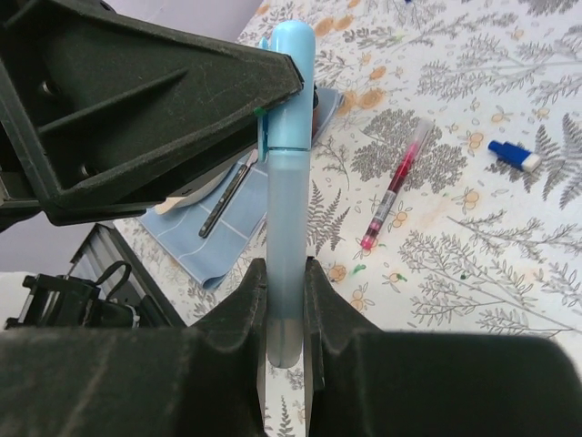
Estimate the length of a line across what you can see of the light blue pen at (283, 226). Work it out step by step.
Actual size ≈ 11.5 cm
Edges: (281, 367), (288, 21)
Size in the image = √((288 − 281)² + (367 − 21)²) = 346 px
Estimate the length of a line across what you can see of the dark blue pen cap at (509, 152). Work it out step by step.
Actual size ≈ 4.0 cm
Edges: (490, 143), (536, 166)
Size in the image = √((536 − 490)² + (166 − 143)²) = 51 px
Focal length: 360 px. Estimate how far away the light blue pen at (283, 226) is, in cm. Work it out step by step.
Depth = focal length × actual size / size in the image = 360 × 11.5 / 346 = 12.0 cm
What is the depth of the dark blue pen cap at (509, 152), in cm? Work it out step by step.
Depth = focal length × actual size / size in the image = 360 × 4.0 / 51 = 28.2 cm
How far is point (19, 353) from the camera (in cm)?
3.3
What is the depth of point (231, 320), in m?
0.09
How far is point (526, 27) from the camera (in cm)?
33.5
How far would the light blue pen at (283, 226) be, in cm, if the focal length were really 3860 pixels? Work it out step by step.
Depth = focal length × actual size / size in the image = 3860 × 11.5 / 346 = 128.3 cm
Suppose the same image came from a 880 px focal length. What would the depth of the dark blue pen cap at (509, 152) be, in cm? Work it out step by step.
Depth = focal length × actual size / size in the image = 880 × 4.0 / 51 = 69.0 cm
